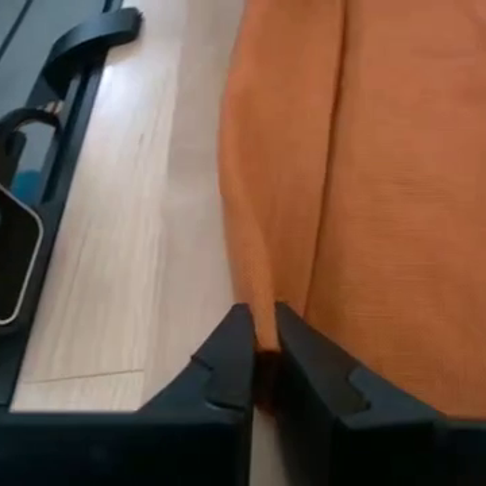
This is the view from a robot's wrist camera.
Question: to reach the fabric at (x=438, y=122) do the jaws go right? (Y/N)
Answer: Y

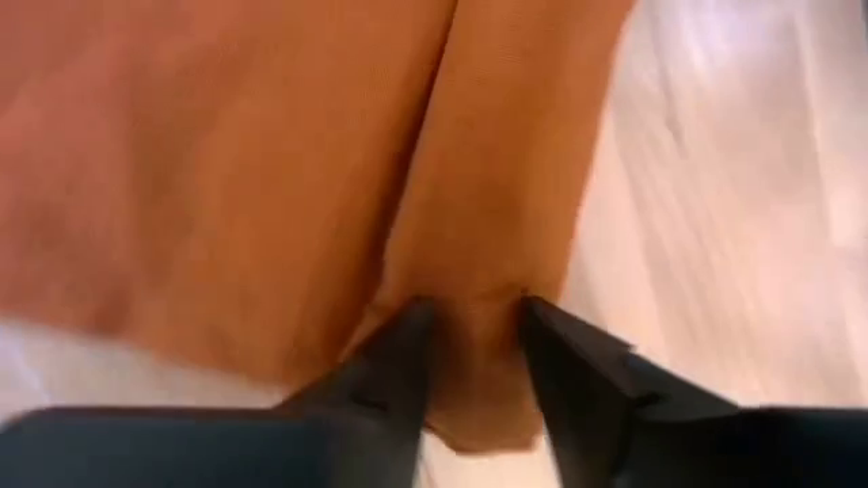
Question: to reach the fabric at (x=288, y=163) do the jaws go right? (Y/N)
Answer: N

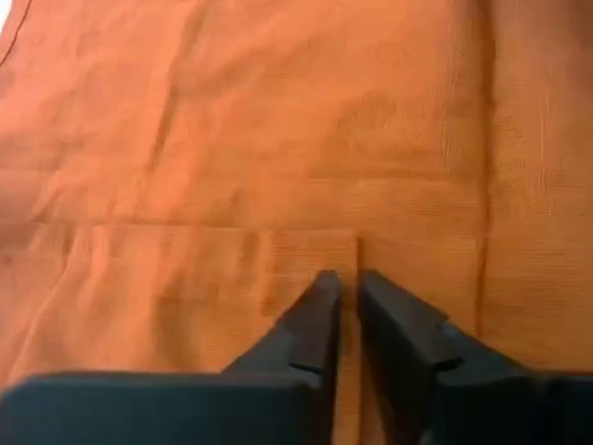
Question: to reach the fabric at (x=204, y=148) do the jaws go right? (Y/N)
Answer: N

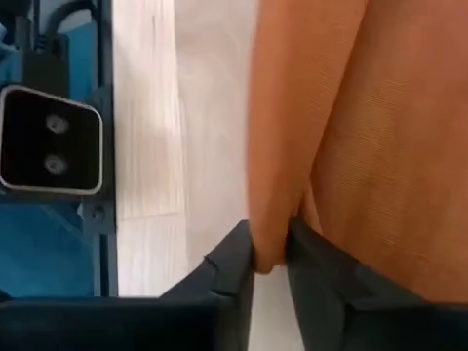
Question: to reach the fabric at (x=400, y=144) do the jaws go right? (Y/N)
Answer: Y

